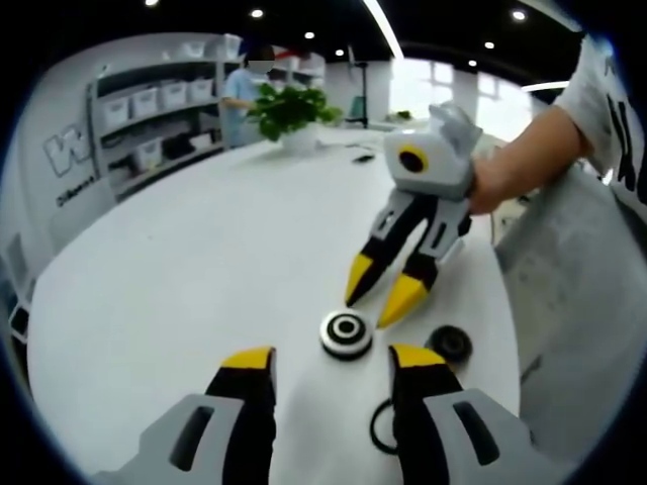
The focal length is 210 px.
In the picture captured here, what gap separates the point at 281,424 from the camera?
4.32 inches

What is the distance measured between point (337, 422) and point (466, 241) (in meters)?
0.30

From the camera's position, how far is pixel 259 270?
24.6cm

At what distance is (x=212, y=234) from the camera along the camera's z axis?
31.8 centimetres

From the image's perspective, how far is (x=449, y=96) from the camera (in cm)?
321.8

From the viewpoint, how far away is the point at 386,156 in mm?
177

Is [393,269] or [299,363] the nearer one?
[299,363]

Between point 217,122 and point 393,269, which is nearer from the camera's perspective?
point 393,269

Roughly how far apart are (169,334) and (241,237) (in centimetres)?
18.0

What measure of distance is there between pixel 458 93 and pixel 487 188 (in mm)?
5126

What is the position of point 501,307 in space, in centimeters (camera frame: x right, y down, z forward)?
(19.9, 6.9, 17.6)

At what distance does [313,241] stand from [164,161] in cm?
230.8

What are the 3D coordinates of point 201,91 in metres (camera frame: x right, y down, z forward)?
(-1.284, -1.599, 1.473)

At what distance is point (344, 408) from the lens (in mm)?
121

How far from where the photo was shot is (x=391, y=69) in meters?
3.43

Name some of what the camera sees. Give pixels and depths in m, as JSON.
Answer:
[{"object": "wheel", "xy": [346, 334], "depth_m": 0.155}]

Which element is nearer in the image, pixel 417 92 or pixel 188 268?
pixel 188 268

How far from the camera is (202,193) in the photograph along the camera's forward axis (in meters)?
0.50
